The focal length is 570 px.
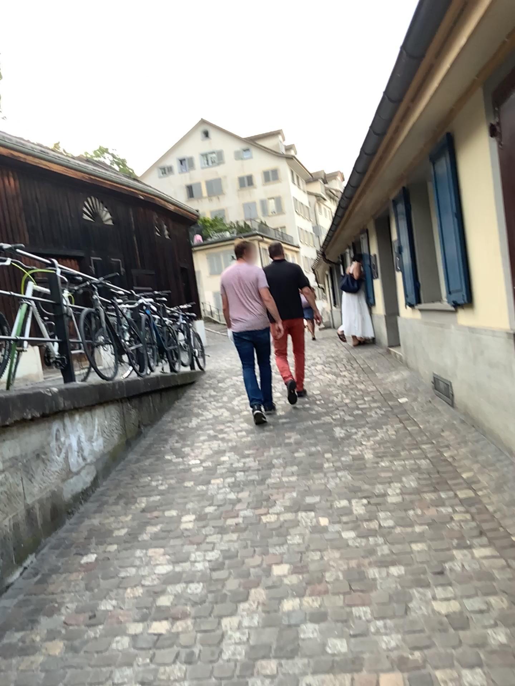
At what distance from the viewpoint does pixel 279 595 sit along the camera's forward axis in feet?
8.68

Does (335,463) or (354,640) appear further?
(335,463)

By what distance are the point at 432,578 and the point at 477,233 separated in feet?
7.57

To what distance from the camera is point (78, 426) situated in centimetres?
427

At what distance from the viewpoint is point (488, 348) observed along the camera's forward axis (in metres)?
3.87

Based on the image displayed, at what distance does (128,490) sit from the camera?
4.29 meters

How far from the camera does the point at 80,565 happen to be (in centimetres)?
319

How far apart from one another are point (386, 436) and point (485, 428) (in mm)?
828

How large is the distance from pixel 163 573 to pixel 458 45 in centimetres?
316

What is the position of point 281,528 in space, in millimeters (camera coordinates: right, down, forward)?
(135, 1093, 3340)

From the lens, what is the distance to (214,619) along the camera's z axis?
2.52 m

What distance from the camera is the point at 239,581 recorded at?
9.22ft

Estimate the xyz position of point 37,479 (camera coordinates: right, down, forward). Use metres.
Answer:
(-1.37, 0.86, 3.55)

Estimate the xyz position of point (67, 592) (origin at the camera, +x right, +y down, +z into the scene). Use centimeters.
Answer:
(-98, 128, 292)

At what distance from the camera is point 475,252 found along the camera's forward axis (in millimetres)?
3963

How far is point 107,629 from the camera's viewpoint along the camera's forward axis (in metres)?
2.55

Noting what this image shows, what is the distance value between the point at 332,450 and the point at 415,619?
2303 millimetres

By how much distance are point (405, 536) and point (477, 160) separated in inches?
92.9

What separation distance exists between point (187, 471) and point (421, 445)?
1841mm
